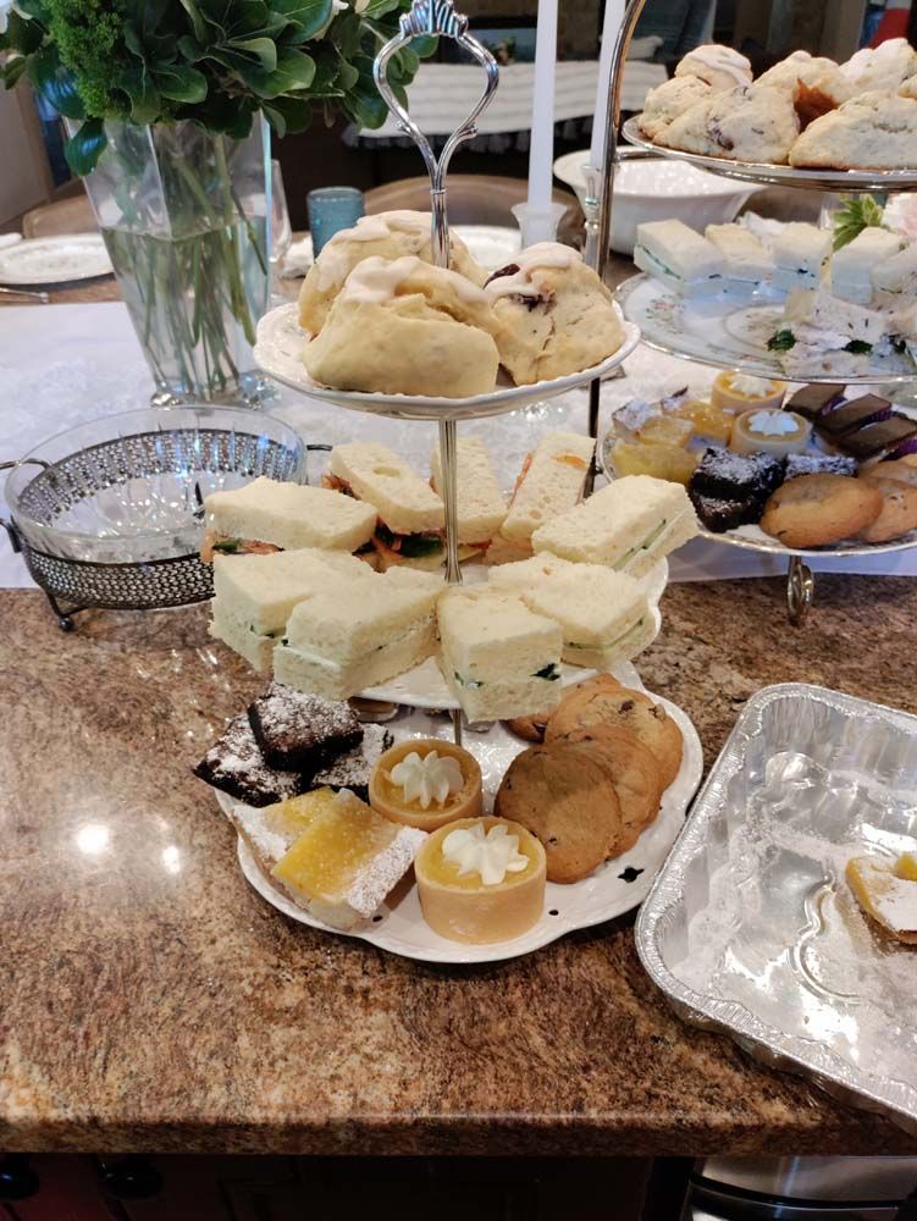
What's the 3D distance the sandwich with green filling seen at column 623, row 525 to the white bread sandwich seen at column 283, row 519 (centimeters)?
18.7 cm
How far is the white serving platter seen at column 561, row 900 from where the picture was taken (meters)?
0.722 m
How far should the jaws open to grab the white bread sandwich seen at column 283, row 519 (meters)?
0.038 m
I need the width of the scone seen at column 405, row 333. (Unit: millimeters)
87 mm
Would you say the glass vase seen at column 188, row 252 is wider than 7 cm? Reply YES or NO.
YES
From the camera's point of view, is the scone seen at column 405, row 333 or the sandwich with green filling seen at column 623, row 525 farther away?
The sandwich with green filling
